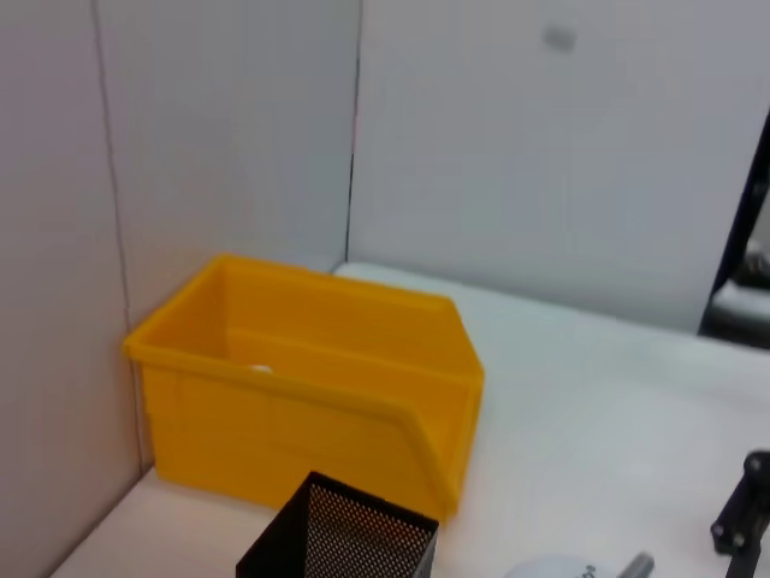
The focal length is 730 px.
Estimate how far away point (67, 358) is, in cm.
41.6
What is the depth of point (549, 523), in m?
0.514
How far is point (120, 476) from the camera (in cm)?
49.9
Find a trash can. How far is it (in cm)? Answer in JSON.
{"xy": [301, 397], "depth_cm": 43.7}
